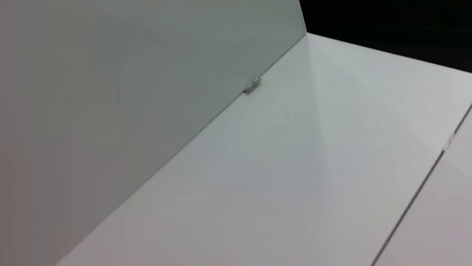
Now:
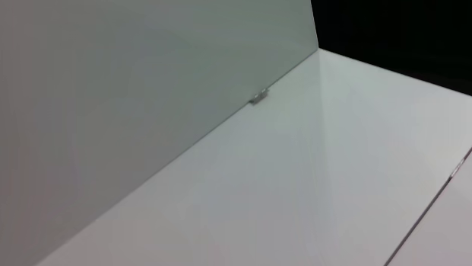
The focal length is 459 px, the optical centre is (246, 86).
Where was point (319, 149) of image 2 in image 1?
[315, 133]
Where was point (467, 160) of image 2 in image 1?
[458, 133]
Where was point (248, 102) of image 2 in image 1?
[242, 92]
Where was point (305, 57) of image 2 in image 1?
[294, 43]
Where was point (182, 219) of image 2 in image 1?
[188, 212]
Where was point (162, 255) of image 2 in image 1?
[171, 249]
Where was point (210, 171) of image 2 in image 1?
[211, 163]
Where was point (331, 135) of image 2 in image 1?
[326, 119]
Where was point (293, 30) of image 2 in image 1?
[280, 17]
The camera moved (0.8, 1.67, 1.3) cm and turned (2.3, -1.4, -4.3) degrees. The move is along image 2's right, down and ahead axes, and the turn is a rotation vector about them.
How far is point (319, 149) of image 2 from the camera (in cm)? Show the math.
Same point in image 1: (315, 133)
Lens distortion: small
Corrected for the turn = (315, 133) rotated by (-2.3, 1.4, 4.3) degrees = (322, 157)
Shift in y = 157 - 149 = 8 px, too small to triangulate
Estimated depth ≈ 76.3 cm
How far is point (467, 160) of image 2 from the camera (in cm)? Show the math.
Same point in image 1: (458, 133)
Lens distortion: small
Corrected for the turn = (458, 133) rotated by (-2.3, 1.4, 4.3) degrees = (468, 169)
Shift in y = 169 - 160 = 9 px, too small to triangulate
Estimated depth ≈ 69.6 cm
